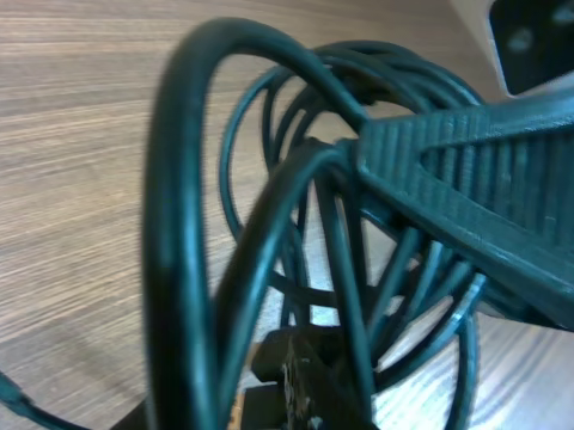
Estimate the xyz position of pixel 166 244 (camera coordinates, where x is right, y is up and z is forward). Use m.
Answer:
(-0.017, -0.004, 0.054)

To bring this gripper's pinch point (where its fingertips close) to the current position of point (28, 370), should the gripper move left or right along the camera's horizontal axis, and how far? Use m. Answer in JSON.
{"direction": "left", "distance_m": 0.144}

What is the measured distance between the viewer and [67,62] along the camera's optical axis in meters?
0.305

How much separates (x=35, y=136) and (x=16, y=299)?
11.9 centimetres

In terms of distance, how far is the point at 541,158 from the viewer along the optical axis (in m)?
0.102

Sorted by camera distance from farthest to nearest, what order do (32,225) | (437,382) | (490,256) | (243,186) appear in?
1. (437,382)
2. (243,186)
3. (32,225)
4. (490,256)

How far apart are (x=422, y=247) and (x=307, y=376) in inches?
2.22

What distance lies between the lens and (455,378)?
0.398 meters

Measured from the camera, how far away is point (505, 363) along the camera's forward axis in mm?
448

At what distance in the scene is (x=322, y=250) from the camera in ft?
1.217

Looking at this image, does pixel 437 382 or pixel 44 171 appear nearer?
pixel 44 171

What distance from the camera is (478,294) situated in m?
0.114

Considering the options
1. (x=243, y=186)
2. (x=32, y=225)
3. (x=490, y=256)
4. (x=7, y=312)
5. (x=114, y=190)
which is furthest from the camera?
(x=243, y=186)

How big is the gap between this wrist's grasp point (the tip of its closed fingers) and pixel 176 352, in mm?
44

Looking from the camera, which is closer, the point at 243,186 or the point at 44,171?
the point at 44,171

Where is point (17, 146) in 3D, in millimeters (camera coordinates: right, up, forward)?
(-192, 49, 259)

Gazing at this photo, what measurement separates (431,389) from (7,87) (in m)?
0.444

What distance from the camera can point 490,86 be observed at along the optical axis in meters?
0.731

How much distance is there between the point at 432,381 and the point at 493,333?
12.6 cm

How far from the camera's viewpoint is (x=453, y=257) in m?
0.114

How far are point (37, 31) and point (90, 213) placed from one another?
0.546 feet

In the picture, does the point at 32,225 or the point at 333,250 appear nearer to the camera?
the point at 333,250

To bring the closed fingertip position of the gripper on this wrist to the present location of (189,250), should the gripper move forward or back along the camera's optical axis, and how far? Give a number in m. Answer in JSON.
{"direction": "back", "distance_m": 0.039}

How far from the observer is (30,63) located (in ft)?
0.945

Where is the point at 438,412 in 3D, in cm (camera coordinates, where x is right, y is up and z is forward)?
(14.0, -18.4, 36.9)

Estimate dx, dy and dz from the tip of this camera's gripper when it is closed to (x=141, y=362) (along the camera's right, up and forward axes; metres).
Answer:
(-0.088, -0.064, 0.155)
